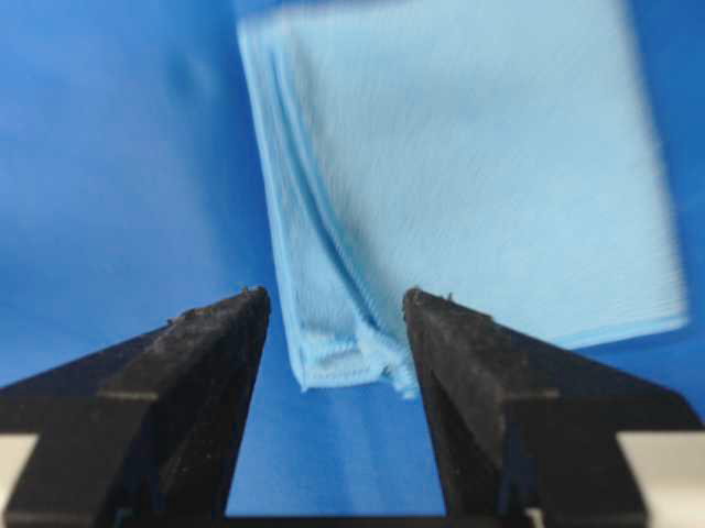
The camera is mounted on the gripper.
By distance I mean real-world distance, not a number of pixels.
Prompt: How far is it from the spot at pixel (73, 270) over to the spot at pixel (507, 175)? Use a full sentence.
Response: From the spot at pixel (73, 270) to the spot at pixel (507, 175) it is 6.9 inches.

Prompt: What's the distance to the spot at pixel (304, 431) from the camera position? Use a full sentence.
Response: The spot at pixel (304, 431) sits 11.0 inches from the camera.

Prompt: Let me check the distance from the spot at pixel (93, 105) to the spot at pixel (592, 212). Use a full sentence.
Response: In the real scene, the spot at pixel (93, 105) and the spot at pixel (592, 212) are separated by 8.0 inches, point to point.

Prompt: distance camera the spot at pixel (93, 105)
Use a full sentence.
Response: The distance between the lens and the spot at pixel (93, 105) is 11.3 inches.

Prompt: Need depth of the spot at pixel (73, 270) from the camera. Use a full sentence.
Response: The range from the camera to the spot at pixel (73, 270) is 11.2 inches.

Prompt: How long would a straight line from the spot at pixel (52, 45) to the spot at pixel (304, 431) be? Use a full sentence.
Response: A string stretched from the spot at pixel (52, 45) to the spot at pixel (304, 431) would measure 7.3 inches.

